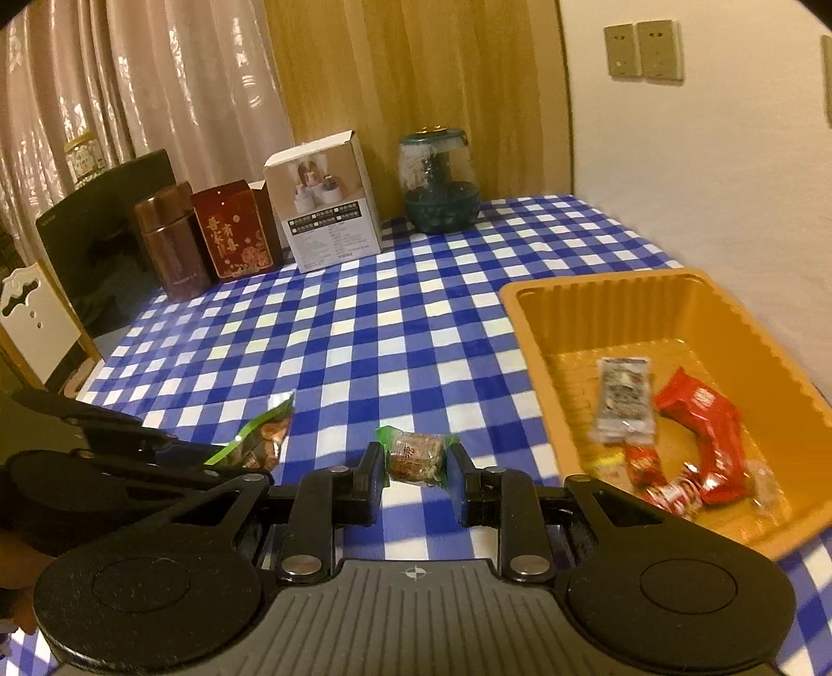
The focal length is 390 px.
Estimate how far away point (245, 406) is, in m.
0.356
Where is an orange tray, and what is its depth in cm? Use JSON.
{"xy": [524, 322], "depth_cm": 27.4}
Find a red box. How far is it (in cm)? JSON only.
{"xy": [234, 234], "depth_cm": 55.3}
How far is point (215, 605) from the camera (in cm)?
4.3
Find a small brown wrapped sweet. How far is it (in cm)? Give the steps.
Pixel: (416, 455)
Edges: (408, 483), (417, 433)
Apparent size = sqrt((417 - 408)^2 + (483 - 433)^2) = 51 px
Physical size ≈ 2.0 cm
Depth = focal length * physical size / apparent size = 390 * 2.0 / 51 = 15.3 cm
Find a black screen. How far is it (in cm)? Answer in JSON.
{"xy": [93, 244], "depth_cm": 64.6}
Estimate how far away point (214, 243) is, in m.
0.558
